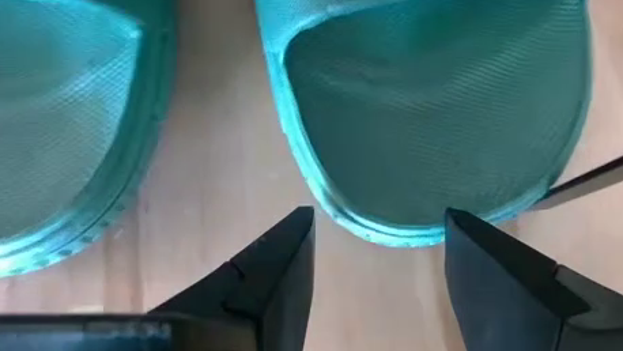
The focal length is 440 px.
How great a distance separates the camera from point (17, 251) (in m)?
0.107

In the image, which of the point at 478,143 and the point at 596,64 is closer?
the point at 478,143

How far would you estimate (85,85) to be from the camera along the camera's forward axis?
4.88 inches

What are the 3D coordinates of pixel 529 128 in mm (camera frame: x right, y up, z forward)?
(60, 13, 115)

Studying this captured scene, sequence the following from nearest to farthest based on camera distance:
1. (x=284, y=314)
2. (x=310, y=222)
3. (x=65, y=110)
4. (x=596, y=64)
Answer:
(x=284, y=314), (x=310, y=222), (x=65, y=110), (x=596, y=64)

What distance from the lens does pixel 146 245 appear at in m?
0.130

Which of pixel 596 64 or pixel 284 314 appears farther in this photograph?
pixel 596 64

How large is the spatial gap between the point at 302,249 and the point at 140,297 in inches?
2.48

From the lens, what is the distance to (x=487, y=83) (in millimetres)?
119

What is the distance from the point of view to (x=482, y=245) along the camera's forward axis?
0.267 ft

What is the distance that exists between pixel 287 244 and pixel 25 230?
0.066 metres

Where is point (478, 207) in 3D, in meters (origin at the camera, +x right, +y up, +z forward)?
(0.044, -0.008, 0.113)

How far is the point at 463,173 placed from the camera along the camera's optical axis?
0.381 feet

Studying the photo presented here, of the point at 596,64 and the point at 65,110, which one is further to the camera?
the point at 596,64

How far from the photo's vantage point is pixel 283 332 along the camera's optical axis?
0.252ft

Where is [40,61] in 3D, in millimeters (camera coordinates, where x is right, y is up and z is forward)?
(-76, 32, 128)

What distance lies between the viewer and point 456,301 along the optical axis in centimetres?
9.4

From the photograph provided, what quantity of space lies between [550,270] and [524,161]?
0.051 metres

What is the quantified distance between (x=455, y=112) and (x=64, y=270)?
0.117 m

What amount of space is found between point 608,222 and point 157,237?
0.139 metres

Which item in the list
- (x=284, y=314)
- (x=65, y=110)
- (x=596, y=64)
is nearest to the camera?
(x=284, y=314)

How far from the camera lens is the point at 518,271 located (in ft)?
0.231

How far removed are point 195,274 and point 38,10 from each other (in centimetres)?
8.9
